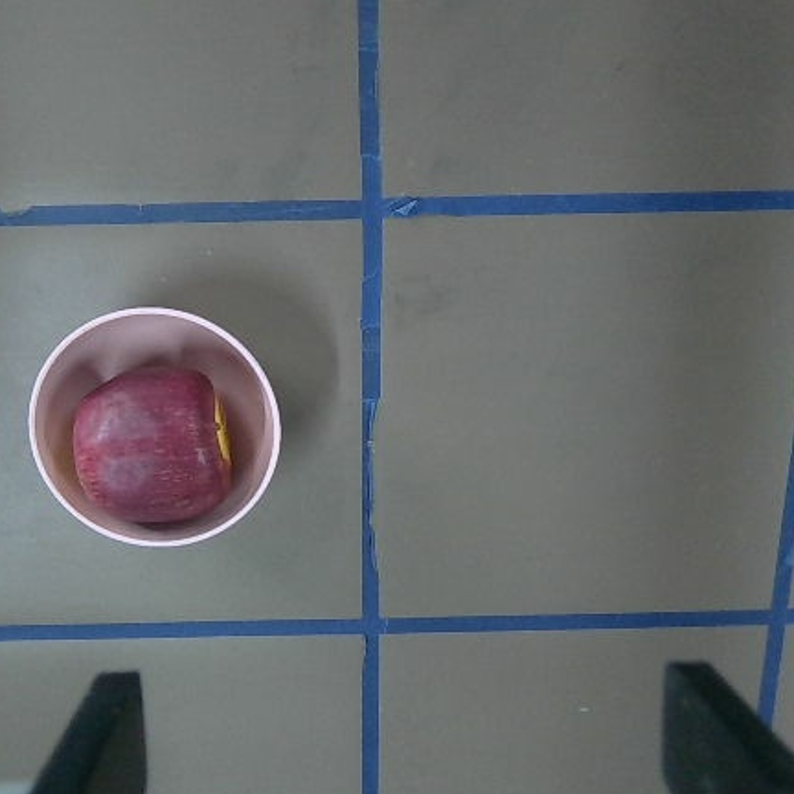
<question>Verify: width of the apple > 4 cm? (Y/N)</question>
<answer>Y.</answer>
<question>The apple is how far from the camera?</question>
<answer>38.9 cm.</answer>
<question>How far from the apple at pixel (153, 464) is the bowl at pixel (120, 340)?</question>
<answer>7.9 cm.</answer>
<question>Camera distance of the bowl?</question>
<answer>43.6 cm.</answer>
